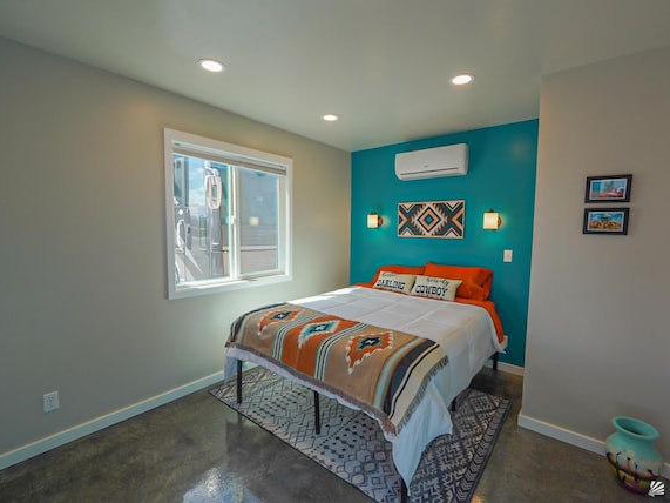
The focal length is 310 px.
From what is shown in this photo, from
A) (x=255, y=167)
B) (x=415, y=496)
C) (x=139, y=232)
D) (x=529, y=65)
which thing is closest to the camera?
(x=415, y=496)

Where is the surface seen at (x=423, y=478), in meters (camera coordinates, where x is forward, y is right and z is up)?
(1.80, 0.51, -1.32)

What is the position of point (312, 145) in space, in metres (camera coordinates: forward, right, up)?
(3.81, -0.26, 1.29)

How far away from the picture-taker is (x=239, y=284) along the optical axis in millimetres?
3129

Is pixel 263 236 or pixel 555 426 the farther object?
pixel 263 236

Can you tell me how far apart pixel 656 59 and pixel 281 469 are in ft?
10.7

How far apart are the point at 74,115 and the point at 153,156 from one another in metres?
0.50

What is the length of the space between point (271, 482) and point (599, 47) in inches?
123

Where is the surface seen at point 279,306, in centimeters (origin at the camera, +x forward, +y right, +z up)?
(279, -48, -49)

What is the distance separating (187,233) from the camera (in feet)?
9.43

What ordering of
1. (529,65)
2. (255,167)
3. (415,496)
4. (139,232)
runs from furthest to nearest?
(255,167) → (139,232) → (529,65) → (415,496)

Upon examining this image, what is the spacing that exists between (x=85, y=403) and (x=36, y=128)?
1827mm

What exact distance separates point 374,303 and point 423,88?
72.8 inches

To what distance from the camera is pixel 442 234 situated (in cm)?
361

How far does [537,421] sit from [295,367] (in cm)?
179

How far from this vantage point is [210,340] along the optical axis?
2.94 m

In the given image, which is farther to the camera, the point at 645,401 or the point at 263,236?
the point at 263,236

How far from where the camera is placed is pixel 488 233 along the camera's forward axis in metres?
3.30

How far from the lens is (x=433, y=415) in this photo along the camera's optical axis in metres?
1.68

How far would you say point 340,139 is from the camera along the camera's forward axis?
12.3 feet

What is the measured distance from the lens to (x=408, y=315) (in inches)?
101

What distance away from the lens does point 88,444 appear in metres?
2.11

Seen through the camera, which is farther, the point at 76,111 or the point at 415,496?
the point at 76,111
